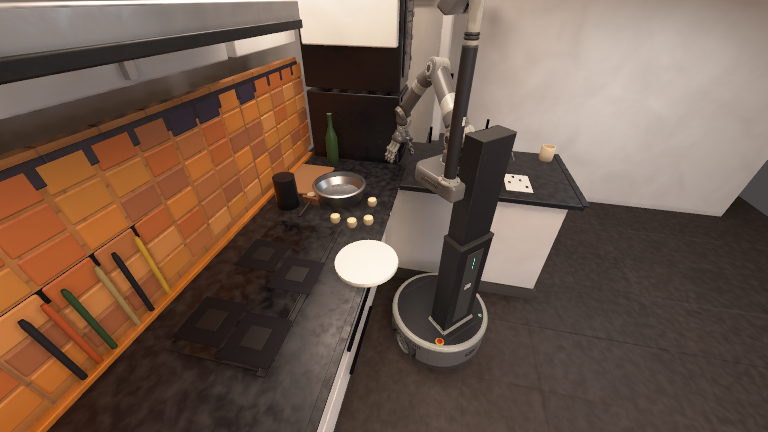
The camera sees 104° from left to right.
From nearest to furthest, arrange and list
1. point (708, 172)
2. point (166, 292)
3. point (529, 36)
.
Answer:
point (166, 292)
point (529, 36)
point (708, 172)

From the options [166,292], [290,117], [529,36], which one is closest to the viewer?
[166,292]

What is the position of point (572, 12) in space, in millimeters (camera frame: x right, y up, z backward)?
(1579, 1704, -2543)

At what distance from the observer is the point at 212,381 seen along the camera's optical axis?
0.929 metres

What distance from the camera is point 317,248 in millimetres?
1399

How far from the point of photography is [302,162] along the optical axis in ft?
6.938

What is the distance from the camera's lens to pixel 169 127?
1.089 metres

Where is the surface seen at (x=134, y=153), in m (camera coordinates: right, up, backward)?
(-0.804, 0.201, -0.978)

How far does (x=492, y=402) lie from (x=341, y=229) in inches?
51.47

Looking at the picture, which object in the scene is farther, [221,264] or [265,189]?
[265,189]

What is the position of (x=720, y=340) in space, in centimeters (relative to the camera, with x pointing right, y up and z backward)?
(227.8, -84.3, -205.6)

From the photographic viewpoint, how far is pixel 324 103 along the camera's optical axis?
2.001 meters

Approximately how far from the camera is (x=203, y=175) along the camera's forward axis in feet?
4.207

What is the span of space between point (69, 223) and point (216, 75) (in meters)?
1.173

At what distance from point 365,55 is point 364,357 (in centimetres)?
184.7

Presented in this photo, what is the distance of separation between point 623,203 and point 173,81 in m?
4.176

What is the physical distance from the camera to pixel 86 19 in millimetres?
486

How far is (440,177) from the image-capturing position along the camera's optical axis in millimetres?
1260

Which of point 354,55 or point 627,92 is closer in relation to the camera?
point 354,55

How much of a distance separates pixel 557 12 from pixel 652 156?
1732mm

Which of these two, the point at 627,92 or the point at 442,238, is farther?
the point at 627,92

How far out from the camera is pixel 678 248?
281.5 cm

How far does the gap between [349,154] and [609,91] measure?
8.261 ft
